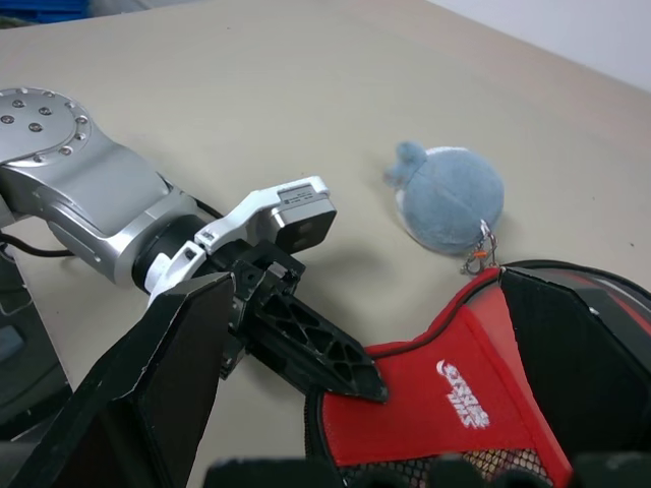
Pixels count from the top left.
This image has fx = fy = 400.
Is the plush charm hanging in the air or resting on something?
It is resting on the tabletop.
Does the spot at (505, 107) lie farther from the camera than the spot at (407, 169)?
yes
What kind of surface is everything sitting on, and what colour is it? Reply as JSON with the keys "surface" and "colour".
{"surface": "tabletop", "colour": "beige"}
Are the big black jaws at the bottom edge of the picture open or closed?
Open, spread wide apart
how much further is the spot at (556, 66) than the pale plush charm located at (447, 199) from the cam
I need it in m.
0.287 m
